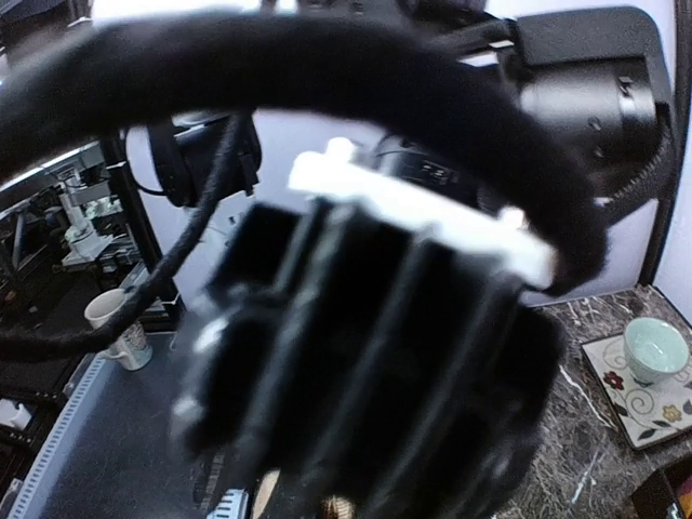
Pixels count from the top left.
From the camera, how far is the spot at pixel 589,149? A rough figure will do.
10 cm
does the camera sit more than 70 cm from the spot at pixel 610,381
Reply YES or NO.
NO
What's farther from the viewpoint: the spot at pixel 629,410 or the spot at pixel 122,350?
the spot at pixel 122,350
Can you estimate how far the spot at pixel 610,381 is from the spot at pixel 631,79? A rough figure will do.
53 cm
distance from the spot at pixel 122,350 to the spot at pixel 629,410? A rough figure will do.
84 cm
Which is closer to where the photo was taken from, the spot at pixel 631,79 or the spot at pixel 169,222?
the spot at pixel 631,79
